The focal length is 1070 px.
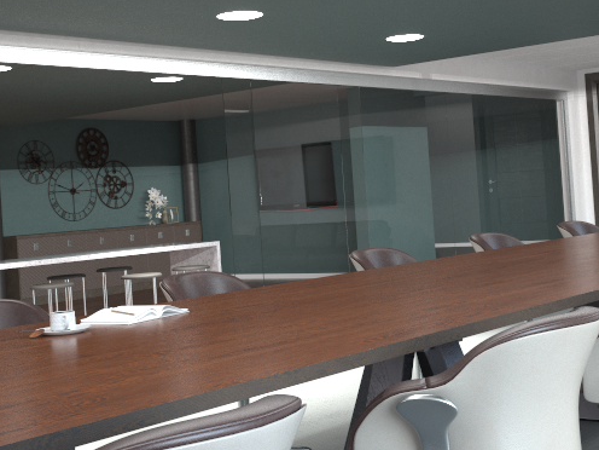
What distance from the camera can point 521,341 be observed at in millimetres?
2005

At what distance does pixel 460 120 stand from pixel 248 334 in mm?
7276

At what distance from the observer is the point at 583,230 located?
688 centimetres

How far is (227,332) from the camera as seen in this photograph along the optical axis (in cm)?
266

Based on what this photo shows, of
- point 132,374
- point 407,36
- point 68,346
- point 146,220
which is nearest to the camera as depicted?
point 132,374

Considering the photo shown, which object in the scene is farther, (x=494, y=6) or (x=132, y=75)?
(x=132, y=75)

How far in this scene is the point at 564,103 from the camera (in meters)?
11.2

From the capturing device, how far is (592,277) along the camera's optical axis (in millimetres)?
3414

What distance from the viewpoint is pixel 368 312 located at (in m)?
2.86

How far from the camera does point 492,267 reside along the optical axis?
411 centimetres

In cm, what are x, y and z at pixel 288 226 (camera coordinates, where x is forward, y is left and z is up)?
(770, 8, -1)

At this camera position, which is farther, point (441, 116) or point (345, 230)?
point (441, 116)

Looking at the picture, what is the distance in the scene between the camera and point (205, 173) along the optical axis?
14.9 m

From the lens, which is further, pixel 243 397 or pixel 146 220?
pixel 146 220

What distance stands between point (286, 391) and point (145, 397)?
402cm

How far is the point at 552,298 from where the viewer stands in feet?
9.49

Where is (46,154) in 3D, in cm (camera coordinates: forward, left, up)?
(1323, 310, 87)

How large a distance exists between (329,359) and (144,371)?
360 mm

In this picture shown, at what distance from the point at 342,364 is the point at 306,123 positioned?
5.87 metres

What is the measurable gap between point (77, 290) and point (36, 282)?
1.99 ft

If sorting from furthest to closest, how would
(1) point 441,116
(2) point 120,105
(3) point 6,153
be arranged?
1. (3) point 6,153
2. (2) point 120,105
3. (1) point 441,116

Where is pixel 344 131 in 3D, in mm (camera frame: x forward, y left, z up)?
(8258, -351, 725)

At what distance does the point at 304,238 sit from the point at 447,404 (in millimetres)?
5810
